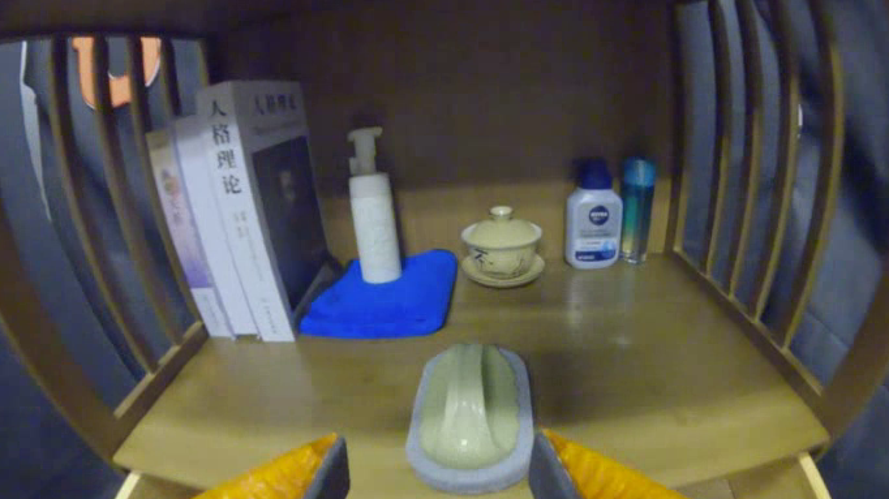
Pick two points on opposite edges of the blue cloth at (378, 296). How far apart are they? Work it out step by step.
Physical size: about 13.2 cm
Endpoints: (312, 302), (451, 291)
Apparent size = sqrt((451 - 312)^2 + (302 - 291)^2) = 139 px
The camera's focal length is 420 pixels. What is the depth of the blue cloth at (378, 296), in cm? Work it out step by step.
Depth = focal length * physical size / apparent size = 420 * 13.2 / 139 = 39.9 cm
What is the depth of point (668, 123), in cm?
39.6
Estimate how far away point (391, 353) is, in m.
0.33
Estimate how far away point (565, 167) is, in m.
0.43
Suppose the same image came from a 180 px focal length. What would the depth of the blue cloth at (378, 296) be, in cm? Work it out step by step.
Depth = focal length * physical size / apparent size = 180 * 13.2 / 139 = 17.1 cm
